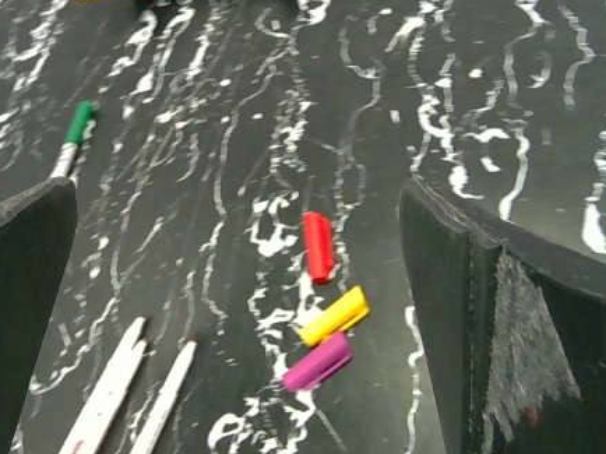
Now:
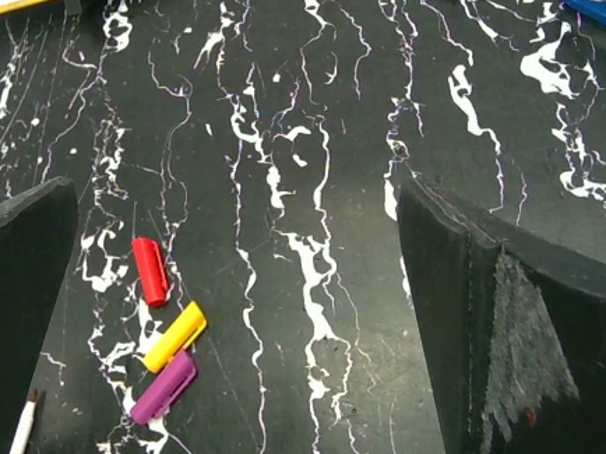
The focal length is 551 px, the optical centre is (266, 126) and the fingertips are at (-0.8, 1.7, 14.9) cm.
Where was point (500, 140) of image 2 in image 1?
out of view
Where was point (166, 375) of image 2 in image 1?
[321, 351]
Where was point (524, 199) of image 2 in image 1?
out of view
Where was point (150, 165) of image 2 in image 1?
[330, 142]
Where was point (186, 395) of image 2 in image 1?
[337, 376]
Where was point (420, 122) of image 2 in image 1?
out of view
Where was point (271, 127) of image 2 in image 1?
[463, 125]
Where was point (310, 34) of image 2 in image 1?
[520, 30]
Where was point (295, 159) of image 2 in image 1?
[484, 163]
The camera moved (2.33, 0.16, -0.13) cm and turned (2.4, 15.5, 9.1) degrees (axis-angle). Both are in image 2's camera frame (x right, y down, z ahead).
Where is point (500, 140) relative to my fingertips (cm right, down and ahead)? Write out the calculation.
Match in image 1: out of view, so can't triangulate
Depth by eye: about 32.5 cm
Right of the camera = (x - centre x) * depth / focal length = (500 - 266) * 32.5 / 551 = 13.8 cm
Down from the camera = (y - centre y) * depth / focal length = (140 - 126) * 32.5 / 551 = 0.8 cm
From the fingertips = (right, down, depth) - fingertips = (13.8, 0.8, 32.5) - (-0.8, 1.7, 14.9) = (14.6, -0.9, 17.6) cm
Is that point where the fingertips would close? no
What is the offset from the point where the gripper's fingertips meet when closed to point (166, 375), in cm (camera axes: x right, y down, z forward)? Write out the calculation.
Match in image 1: (321, 351)
Lens distortion: small
Without the rotation = (321, 351) rotated by (-2.4, -15.5, -9.1) degrees = (209, 379)
Disparity in x = 209 - 166 = 43 px
Pixels from centre = 209 - 266 = -57 px
Depth = (focal length * move right - pixels from centre * move ahead) / disparity = (551 * 2.33 - (-57) * (-0.13)) / 43 = (1283.83 - 7.41) / 43 = 1276.42 / 43 = 29.7 cm
Right of the camera = (x - centre x) * depth / focal length = (166 - 266) * 29.7 / 551 = -5.4 cm
Down from the camera = (y - centre y) * depth / focal length = (375 - 126) * 29.7 / 551 = 13.4 cm
From the fingertips = (right, down, depth) - fingertips = (-5.4, 13.4, 29.7) - (-0.8, 1.7, 14.9) = (-4.6, 11.7, 14.8) cm
Is that point where the fingertips would close? no
